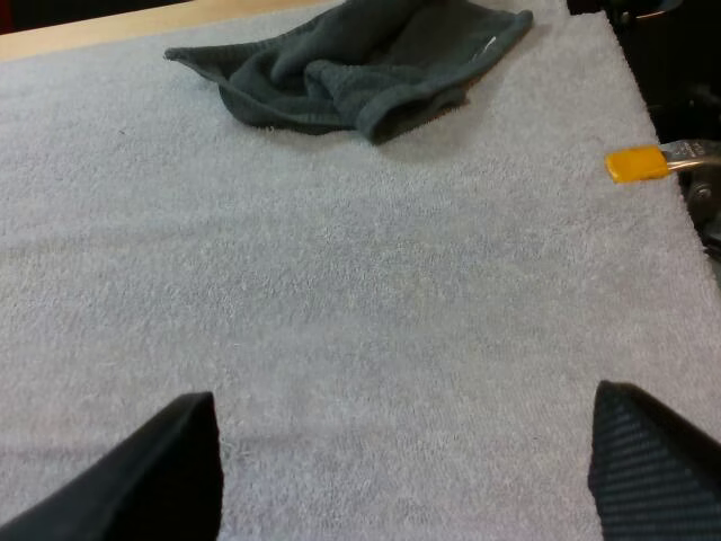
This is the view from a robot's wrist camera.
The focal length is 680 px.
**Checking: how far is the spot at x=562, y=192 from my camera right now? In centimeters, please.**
42.8

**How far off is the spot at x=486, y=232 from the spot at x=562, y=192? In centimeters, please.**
5.6

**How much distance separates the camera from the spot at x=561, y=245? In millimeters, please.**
402

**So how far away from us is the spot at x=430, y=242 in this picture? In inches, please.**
16.6

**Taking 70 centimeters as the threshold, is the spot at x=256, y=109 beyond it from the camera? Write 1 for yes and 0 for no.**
0

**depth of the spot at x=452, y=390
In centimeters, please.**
35.8

